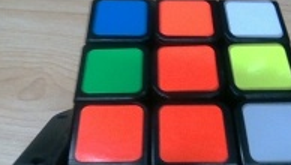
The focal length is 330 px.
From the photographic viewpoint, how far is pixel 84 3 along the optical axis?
196 mm

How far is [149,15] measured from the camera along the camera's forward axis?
85 mm

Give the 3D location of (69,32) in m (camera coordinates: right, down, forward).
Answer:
(-0.041, -0.027, 0.181)

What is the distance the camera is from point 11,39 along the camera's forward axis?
180 mm

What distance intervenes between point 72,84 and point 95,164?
0.323 ft

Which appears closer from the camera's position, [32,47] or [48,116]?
[48,116]

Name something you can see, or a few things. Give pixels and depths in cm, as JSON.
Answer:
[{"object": "scrambled colour cube", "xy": [191, 110], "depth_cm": 6.9}]

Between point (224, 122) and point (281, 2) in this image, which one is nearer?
point (224, 122)

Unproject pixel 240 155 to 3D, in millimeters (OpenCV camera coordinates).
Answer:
(19, 14, 63)

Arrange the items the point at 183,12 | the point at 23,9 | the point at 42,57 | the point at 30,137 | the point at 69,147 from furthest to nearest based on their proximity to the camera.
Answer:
1. the point at 23,9
2. the point at 42,57
3. the point at 30,137
4. the point at 183,12
5. the point at 69,147

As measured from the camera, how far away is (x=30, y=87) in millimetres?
158

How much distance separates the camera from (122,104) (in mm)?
70

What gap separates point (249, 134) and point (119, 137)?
27 mm

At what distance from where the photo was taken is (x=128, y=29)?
0.270ft

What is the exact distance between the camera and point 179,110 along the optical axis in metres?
0.069

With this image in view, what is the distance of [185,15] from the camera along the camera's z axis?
8.6 cm
